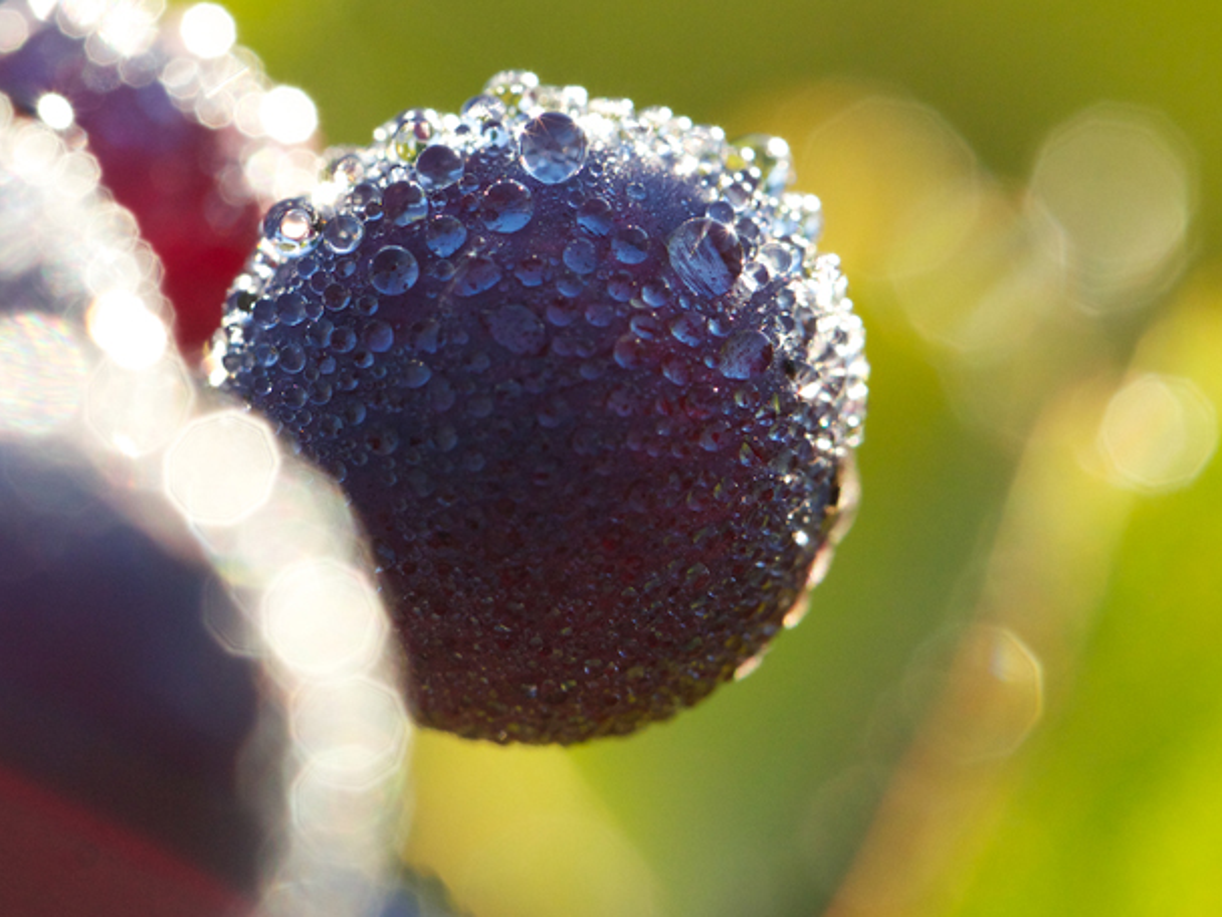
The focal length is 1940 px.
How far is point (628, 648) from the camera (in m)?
0.044
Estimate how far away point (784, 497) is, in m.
0.043
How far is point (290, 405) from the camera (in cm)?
4.2
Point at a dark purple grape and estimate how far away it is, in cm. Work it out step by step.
Position in the image: (565, 397)
Edge pixels: (431, 113), (704, 694)
Size in pixels = √((704 - 431)² + (694 - 113)²) = 642 px
True size ≈ 1.4 cm
Distance from the camera = focal length × true size / size in pixels = 1940 × 1.4 / 642 = 4.2 cm
